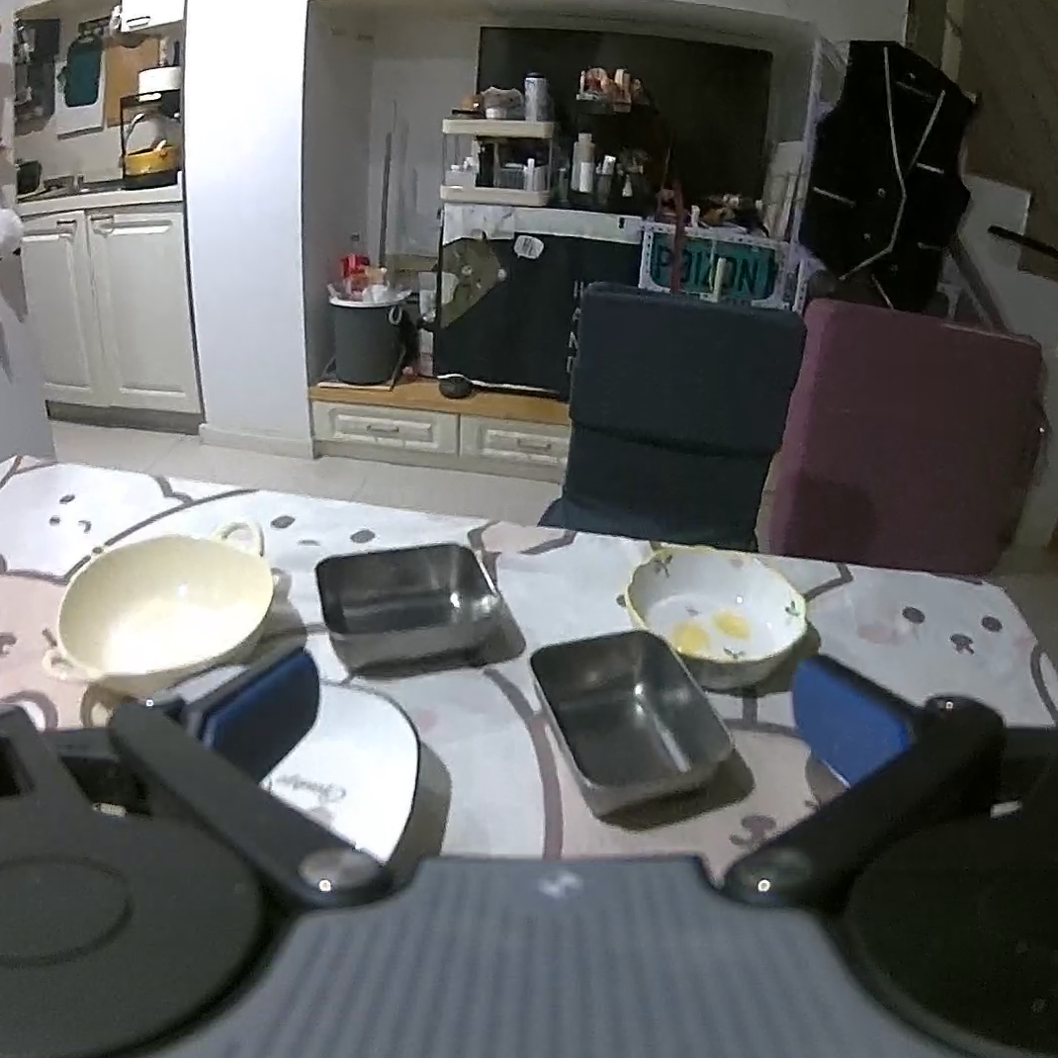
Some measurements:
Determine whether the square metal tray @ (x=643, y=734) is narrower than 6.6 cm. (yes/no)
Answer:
No
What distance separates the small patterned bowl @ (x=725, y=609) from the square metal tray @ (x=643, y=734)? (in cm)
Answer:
Around 16.9 cm
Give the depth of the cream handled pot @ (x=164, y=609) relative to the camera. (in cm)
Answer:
Around 55.0 cm
